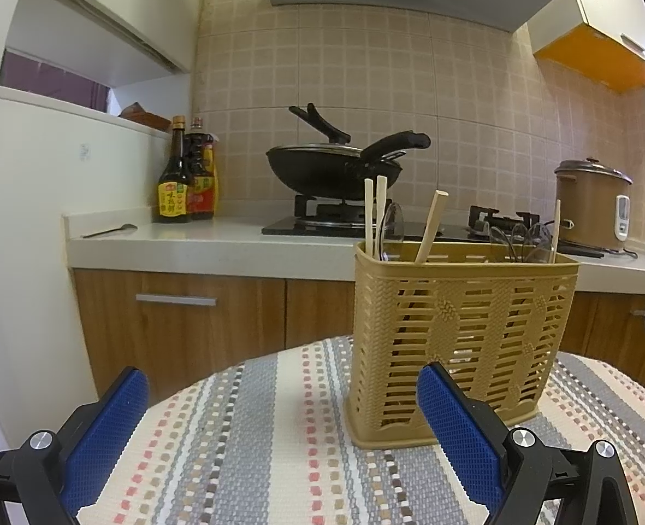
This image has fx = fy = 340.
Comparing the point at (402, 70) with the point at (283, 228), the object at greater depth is the point at (402, 70).
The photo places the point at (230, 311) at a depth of 49.3 centimetres.
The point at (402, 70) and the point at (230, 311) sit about 93.5 centimetres from each other.
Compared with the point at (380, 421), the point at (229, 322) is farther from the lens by 27.4 centimetres.
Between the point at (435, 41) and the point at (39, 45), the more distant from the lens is the point at (435, 41).
